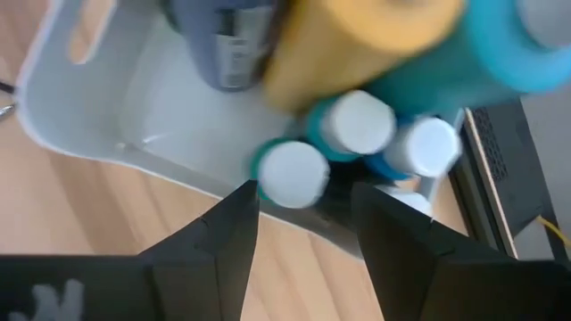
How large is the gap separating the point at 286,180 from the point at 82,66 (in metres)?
0.120

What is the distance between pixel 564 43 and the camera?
0.265ft

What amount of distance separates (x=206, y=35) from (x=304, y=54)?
0.142 feet

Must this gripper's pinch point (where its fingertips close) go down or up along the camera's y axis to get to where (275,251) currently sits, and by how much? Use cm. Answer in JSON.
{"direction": "down", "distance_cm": 5.0}

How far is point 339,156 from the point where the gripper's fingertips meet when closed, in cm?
3.9

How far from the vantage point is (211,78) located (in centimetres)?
18.4

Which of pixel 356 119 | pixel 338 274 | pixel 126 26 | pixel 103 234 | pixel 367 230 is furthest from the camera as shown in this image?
pixel 338 274

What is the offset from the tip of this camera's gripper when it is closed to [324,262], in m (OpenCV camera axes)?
(0.022, 0.061, 0.118)

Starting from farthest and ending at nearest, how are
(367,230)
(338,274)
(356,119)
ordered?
1. (338,274)
2. (356,119)
3. (367,230)

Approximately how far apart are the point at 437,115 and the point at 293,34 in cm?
7.5

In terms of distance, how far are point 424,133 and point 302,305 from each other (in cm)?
16.6

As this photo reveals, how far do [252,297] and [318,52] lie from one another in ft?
0.607

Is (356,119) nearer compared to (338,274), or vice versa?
(356,119)

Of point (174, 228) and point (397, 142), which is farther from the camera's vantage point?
point (174, 228)

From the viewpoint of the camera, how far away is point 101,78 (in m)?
0.165

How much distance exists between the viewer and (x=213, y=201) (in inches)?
8.31

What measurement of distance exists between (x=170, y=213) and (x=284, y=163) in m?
0.129

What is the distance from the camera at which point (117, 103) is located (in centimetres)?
19.3

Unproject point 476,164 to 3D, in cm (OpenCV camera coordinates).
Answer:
(15.9, 0.2, 23.5)

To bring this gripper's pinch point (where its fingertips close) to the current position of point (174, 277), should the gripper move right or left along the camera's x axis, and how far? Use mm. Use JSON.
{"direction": "left", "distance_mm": 25}

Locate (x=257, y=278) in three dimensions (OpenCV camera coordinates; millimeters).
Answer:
(-19, 88, 218)

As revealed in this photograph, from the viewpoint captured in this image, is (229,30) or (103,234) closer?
(229,30)

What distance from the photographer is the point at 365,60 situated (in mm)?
95

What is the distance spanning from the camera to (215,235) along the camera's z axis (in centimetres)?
6.5

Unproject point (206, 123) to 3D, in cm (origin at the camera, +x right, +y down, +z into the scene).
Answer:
(-5.5, -2.8, 20.7)

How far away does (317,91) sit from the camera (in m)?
0.140

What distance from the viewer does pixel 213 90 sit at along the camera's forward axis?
0.207 metres
